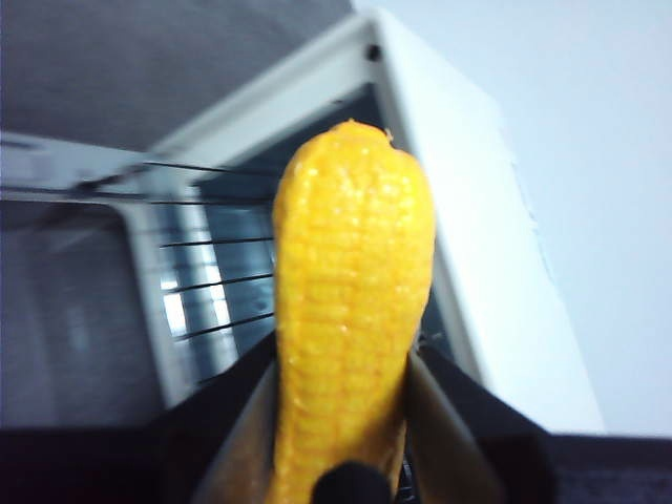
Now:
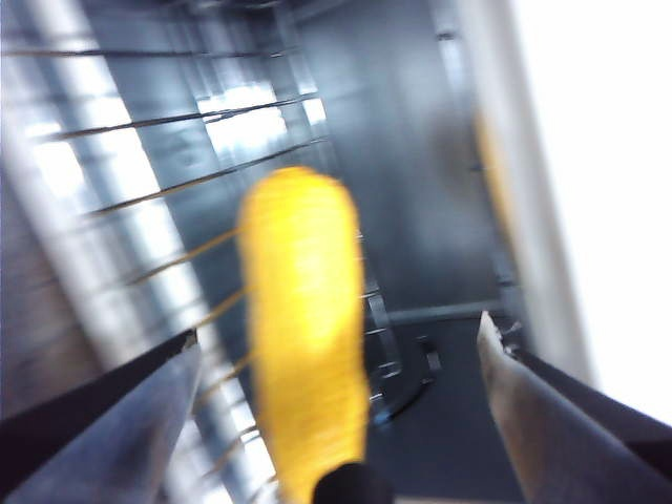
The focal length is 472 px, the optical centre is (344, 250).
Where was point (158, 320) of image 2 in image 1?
hidden
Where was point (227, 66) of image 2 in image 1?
hidden
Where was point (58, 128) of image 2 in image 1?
[177, 285]
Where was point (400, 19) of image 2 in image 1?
hidden
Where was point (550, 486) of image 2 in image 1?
on the gripper
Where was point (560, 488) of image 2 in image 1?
on the gripper
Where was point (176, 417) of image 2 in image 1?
on the gripper
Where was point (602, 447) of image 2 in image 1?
on the gripper
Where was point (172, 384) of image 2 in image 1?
on the gripper
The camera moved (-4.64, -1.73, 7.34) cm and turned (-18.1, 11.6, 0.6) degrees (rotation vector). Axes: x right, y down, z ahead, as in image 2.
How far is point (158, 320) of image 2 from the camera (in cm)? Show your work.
Match in image 1: hidden, so can't triangulate
Estimated depth ≈ 23.7 cm
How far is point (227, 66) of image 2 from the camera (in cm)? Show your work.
Match in image 1: hidden, so can't triangulate
Estimated depth ≈ 29.5 cm
